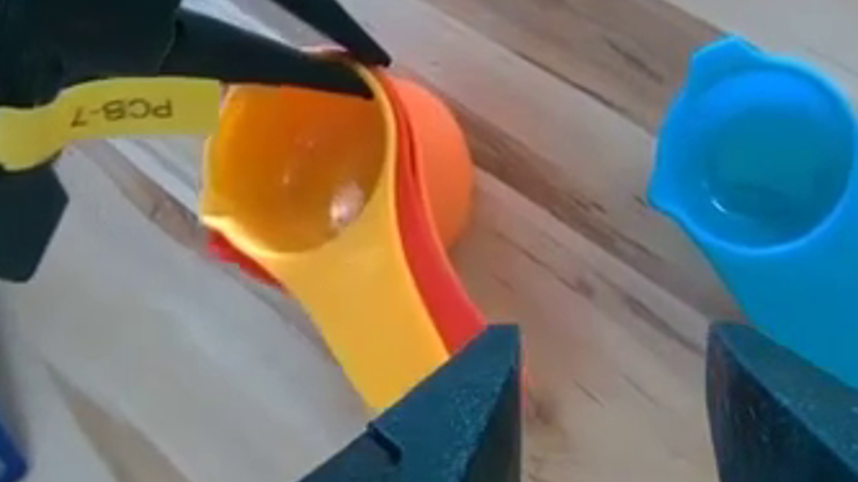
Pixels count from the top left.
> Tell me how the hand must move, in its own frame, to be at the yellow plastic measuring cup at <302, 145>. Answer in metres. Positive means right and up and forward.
-0.096, -0.023, 0.183
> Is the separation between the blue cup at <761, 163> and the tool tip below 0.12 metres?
No.
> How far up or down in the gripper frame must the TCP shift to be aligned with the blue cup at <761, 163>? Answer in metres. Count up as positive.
-0.021
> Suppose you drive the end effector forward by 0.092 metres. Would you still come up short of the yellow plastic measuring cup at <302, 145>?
Yes.
